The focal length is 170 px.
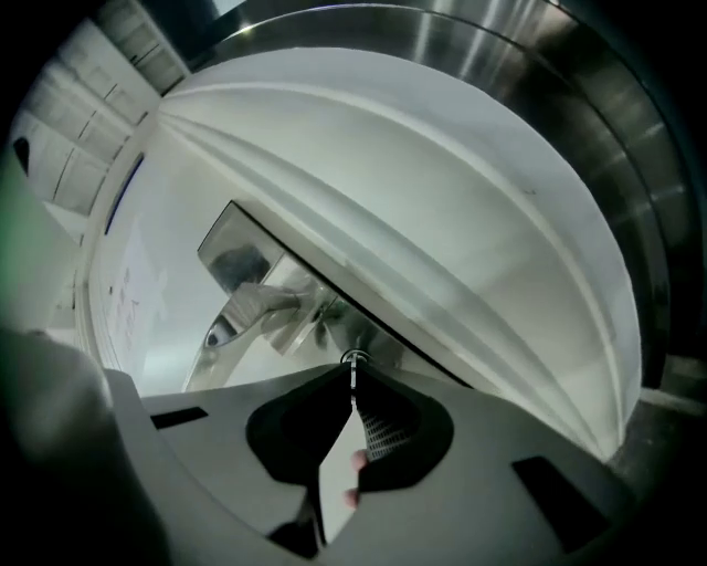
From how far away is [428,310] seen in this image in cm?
9.8

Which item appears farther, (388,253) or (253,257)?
(253,257)

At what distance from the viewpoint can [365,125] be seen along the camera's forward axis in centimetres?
9.0

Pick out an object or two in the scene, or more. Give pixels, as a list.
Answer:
- thin key [354, 362]
- handle [252, 305]

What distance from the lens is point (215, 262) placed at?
141mm

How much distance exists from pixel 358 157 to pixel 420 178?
0.04 metres

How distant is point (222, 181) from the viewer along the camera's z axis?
15.2cm

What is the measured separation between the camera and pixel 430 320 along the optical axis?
9.9 cm

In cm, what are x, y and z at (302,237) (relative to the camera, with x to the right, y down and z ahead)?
(-4.4, -3.7, 13.6)

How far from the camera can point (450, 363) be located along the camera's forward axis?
0.11 meters

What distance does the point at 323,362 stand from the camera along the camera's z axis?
12.0cm

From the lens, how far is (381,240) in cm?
9.9

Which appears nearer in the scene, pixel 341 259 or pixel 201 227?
pixel 341 259

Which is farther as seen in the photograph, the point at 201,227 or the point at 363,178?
the point at 201,227

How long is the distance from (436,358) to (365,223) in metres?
0.11

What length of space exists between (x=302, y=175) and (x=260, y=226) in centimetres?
6.5

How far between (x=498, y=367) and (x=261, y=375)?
196mm

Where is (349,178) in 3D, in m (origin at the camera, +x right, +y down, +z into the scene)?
(-0.003, -0.066, 0.098)
